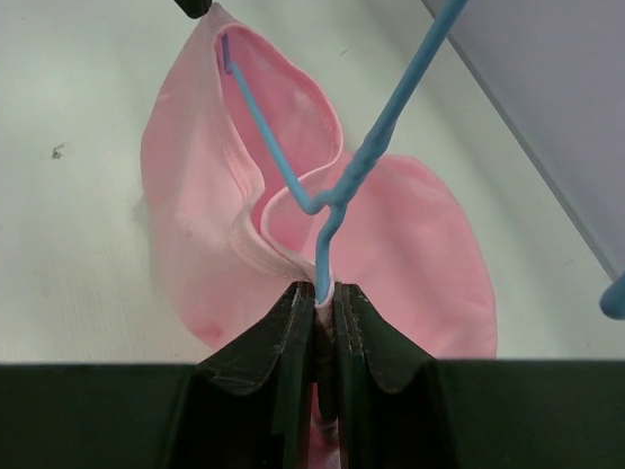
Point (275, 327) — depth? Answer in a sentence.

Point (275, 327) has a depth from the camera of 3.9in.

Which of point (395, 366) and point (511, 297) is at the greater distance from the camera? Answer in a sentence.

Out of point (395, 366) and point (511, 297), the one further from the camera is point (511, 297).

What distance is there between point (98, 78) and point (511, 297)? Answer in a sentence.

The straight-line distance between point (98, 78) and point (511, 297) is 20.5in.

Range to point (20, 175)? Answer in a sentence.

The distance between the camera and point (20, 175) comes out to 16.6in.

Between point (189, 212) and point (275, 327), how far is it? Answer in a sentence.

The estimated distance from point (189, 212) to point (275, 327) is 5.5in.

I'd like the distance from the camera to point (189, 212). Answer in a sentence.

From where the picture was taken, point (189, 212) is about 8.8in away.

